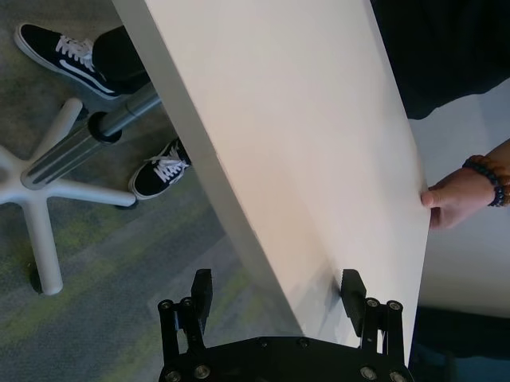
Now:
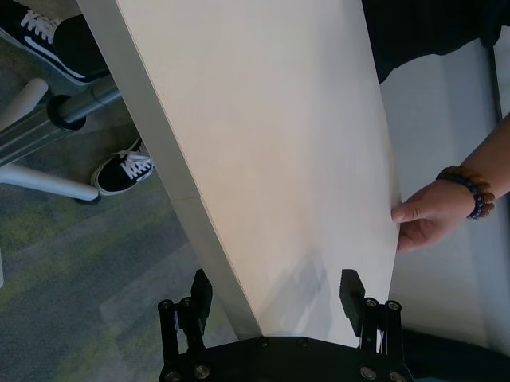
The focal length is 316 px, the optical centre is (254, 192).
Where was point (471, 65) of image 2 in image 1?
hidden
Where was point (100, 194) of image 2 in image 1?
[137, 199]
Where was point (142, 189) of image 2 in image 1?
[175, 191]
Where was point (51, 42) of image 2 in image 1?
[83, 62]
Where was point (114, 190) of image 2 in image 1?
[150, 194]
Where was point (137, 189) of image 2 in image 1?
[170, 191]
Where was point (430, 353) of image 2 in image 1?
[477, 333]
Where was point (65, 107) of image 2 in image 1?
[104, 122]
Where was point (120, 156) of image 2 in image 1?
[153, 161]
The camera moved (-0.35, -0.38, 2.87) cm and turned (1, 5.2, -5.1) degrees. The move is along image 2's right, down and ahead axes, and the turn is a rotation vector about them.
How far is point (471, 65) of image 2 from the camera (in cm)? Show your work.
Same point in image 1: hidden, so can't triangulate
Depth by eye ~ 98.9 cm
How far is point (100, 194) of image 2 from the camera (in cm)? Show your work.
Same point in image 1: (137, 199)
Lens distortion: small
Without the rotation = (137, 199) rotated by (-1, -5.2, 5.1) degrees = (103, 193)
Disparity in x = 103 - 100 = 3 px, too small to triangulate
Depth by eye ~ 90.7 cm
